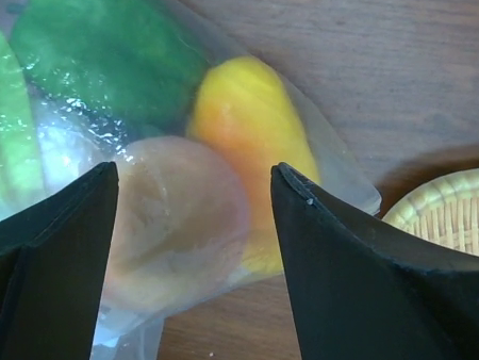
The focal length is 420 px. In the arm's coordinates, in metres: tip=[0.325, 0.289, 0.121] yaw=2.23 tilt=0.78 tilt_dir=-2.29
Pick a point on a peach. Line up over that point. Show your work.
Peach: at (172, 215)
Going straight down, the gripper lands at: (210, 149)
Error right in the image ≈ -0.012 m
Error up in the image ≈ -0.025 m
Image right, in the arm's axes = (cos(yaw), sin(yaw)) = (cos(2.23), sin(2.23)) = (-0.612, 0.790)
Image up, in the arm's axes = (-sin(yaw), cos(yaw)) = (-0.790, -0.612)
Move = error right · image right + error up · image up = -0.012 · (-0.612, 0.790) + (-0.025) · (-0.790, -0.612) = (0.027, 0.006) m
Goal = tip + move = (0.325, 0.289) + (0.027, 0.006) = (0.352, 0.295) m
Distance to move = √(0.027² + 0.006²) = 0.028 m
Lined up before moving (within 0.02 m)? 0.028 ≥ 0.02, so no
